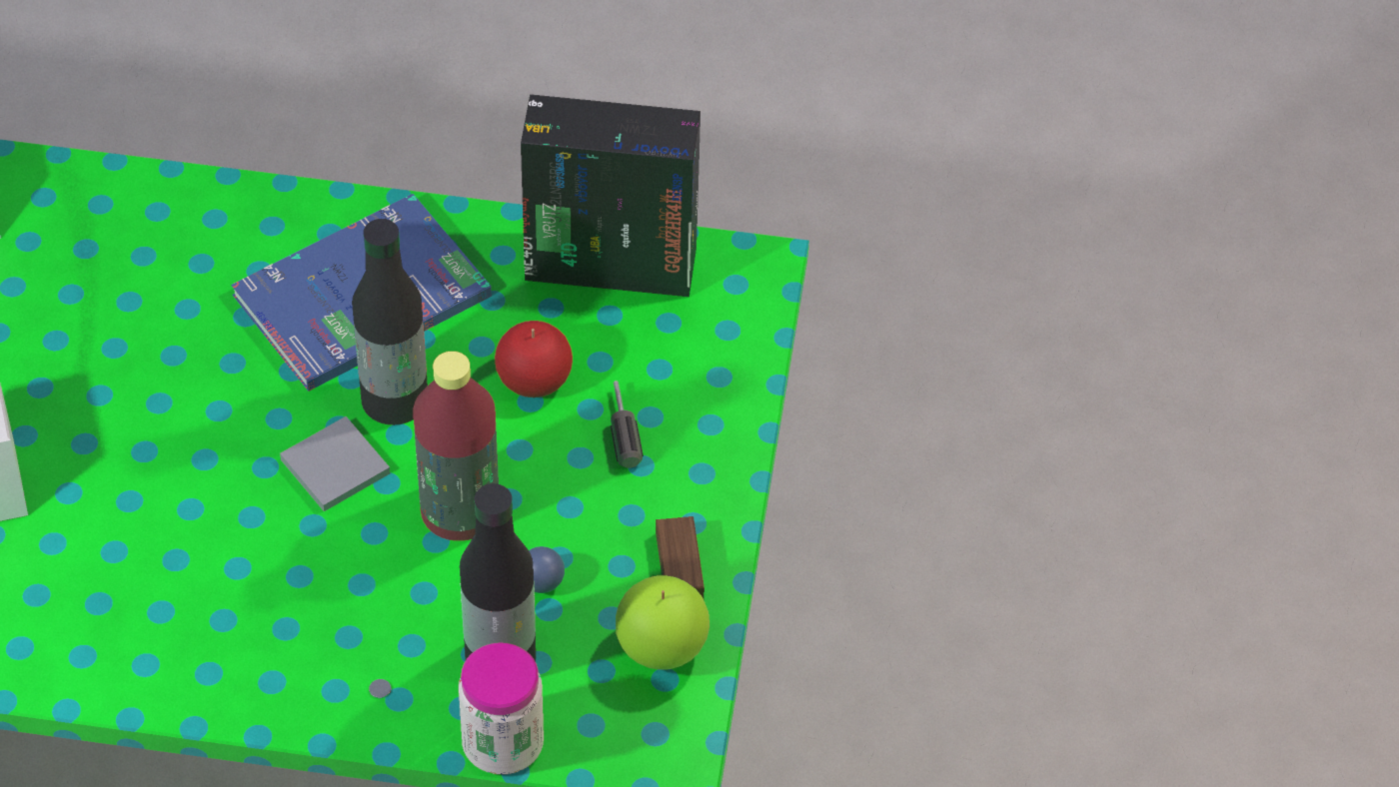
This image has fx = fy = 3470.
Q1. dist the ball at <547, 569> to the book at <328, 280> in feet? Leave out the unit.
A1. 1.3

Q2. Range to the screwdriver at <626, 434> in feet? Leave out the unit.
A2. 10.0

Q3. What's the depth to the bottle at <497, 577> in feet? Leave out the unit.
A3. 9.1

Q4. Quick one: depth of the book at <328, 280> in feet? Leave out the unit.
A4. 10.3

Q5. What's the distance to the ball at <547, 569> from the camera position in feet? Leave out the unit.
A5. 9.6

